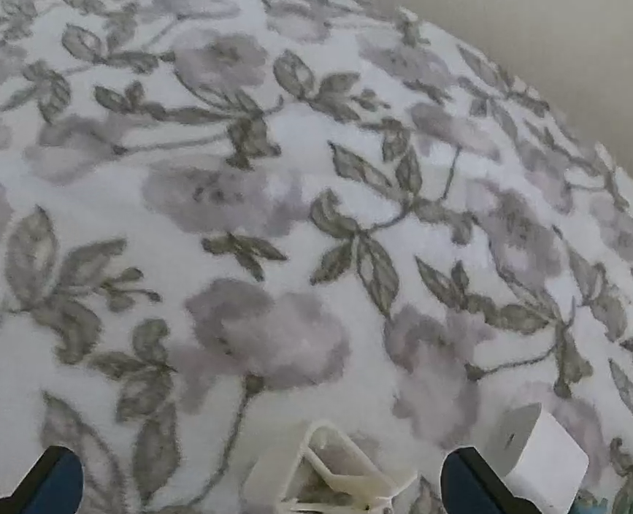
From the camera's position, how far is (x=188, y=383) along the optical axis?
16.5 cm

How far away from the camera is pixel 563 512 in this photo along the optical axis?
0.15 meters

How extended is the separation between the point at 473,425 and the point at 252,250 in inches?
5.09

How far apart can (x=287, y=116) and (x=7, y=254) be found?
0.17 m

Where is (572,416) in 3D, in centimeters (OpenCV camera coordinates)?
(14.2, 7.9, 20.4)

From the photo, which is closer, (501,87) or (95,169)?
(95,169)

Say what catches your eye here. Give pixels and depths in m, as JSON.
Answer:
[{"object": "flowered bed", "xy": [187, 204], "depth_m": 0.205}, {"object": "white clip", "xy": [325, 493], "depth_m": 0.157}]

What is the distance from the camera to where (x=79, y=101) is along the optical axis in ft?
0.74

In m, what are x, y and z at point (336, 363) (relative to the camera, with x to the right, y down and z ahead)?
(0.009, 0.044, 0.186)

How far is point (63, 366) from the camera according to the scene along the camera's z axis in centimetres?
15.4

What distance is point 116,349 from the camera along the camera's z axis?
164 millimetres

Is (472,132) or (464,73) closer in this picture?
(472,132)

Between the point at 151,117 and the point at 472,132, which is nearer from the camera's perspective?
the point at 151,117

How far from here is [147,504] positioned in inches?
5.42

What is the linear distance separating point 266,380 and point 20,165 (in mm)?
169

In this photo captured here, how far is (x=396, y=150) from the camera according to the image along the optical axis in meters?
0.26

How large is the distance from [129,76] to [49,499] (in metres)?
0.24

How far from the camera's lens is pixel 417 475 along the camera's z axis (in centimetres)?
17.0
